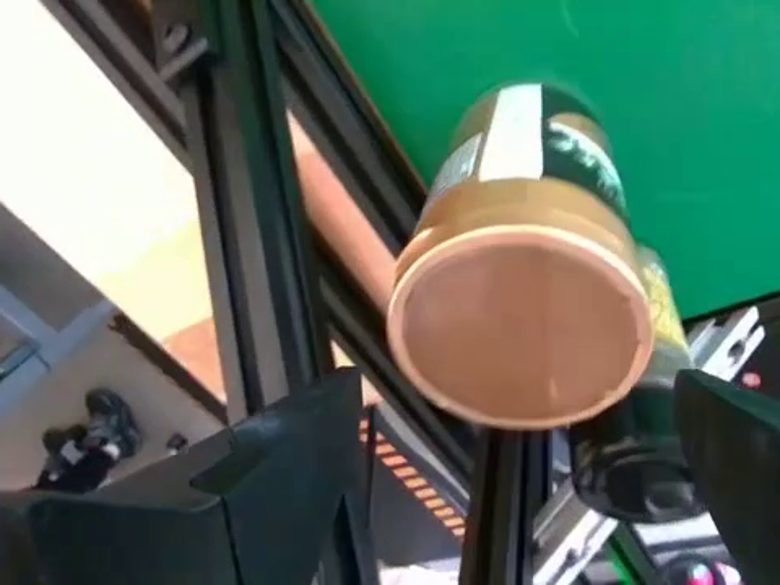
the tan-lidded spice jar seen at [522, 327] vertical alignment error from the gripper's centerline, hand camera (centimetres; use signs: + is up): 0.9
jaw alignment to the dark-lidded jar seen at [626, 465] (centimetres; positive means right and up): [3.9, -4.0]
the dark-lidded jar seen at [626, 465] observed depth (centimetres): 14.9
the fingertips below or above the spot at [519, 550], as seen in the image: above
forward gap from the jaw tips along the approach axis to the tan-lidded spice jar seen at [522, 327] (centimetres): 1.2
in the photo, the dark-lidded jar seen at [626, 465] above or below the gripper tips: below
